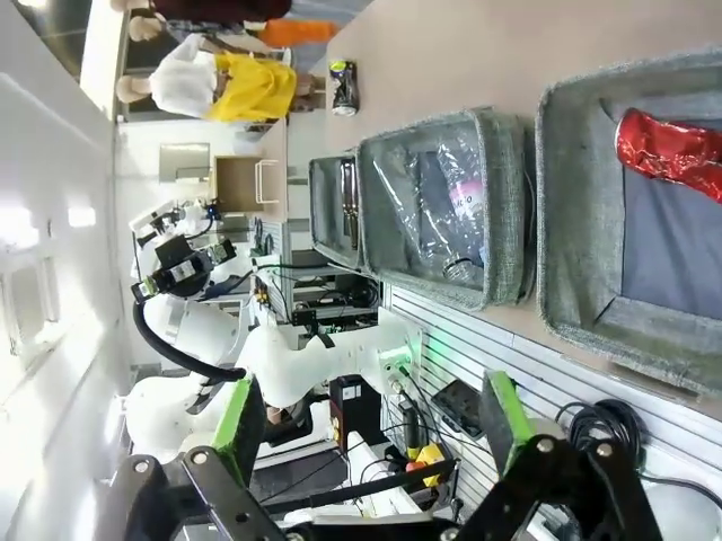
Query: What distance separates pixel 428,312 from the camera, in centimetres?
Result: 95 centimetres.
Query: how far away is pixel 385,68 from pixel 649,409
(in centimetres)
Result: 74 centimetres.
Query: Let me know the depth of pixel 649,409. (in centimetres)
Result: 43 centimetres.
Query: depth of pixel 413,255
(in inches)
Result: 26 inches.
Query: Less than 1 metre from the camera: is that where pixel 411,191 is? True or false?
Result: True.
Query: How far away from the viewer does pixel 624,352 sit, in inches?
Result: 11 inches.
